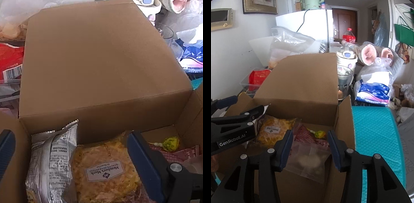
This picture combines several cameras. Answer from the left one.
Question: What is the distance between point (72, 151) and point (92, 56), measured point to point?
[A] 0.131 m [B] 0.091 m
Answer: [A]

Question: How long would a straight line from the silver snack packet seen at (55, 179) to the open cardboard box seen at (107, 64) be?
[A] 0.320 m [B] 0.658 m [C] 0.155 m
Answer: [C]

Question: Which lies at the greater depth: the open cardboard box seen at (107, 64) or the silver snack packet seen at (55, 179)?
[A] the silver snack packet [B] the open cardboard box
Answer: [B]

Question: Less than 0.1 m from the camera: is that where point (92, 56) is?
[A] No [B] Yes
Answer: [A]

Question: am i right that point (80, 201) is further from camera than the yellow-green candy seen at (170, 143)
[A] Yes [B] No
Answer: [B]

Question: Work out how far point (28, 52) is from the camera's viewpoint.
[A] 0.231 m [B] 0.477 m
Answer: [A]

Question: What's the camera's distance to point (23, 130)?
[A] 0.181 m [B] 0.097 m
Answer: [A]

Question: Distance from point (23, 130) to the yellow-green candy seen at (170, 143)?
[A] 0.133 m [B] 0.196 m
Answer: [B]

